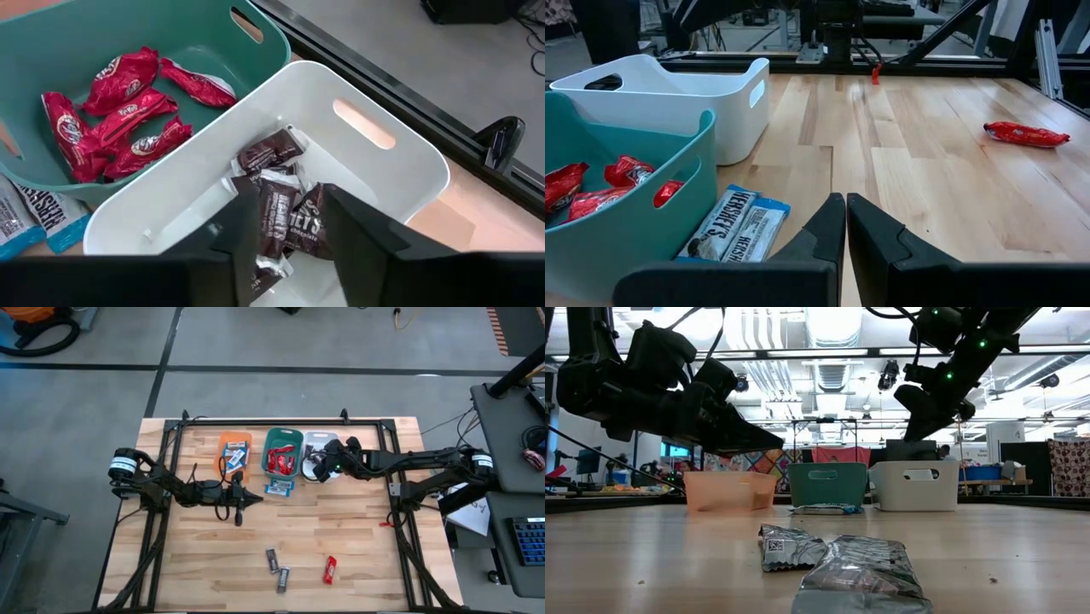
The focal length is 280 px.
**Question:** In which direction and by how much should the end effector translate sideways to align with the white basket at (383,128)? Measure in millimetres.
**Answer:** 74 to the right

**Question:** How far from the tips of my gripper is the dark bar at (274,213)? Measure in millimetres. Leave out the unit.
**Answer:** 98

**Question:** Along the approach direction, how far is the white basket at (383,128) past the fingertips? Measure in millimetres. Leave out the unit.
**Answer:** 107

